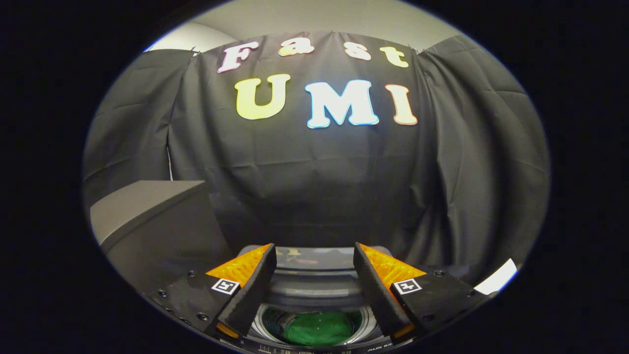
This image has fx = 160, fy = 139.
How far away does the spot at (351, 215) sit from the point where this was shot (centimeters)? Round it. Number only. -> 77
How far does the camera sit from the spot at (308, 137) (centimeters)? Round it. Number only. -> 72
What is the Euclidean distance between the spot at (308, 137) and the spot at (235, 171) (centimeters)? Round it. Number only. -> 42
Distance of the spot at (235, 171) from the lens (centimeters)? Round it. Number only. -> 75
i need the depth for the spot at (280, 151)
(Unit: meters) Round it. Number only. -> 0.73
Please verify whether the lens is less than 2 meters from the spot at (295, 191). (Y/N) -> Y
